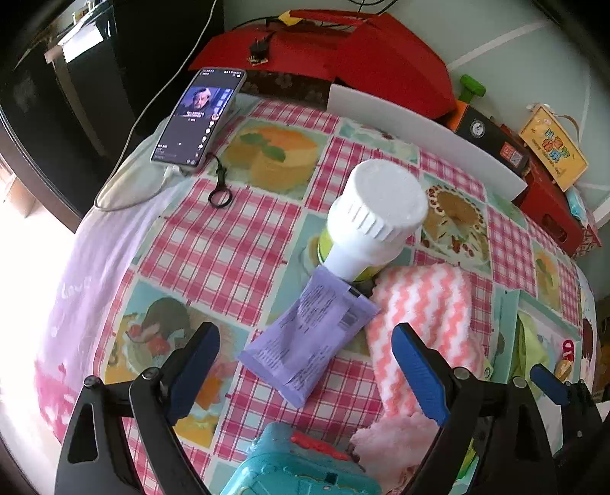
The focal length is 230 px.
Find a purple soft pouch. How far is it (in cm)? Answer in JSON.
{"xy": [291, 355], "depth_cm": 16.1}
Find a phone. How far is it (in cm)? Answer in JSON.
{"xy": [191, 128], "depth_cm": 22.4}
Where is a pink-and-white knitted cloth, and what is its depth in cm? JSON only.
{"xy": [431, 298], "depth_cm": 15.9}
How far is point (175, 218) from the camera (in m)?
0.205
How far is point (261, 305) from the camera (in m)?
0.188
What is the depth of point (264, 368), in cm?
16.0
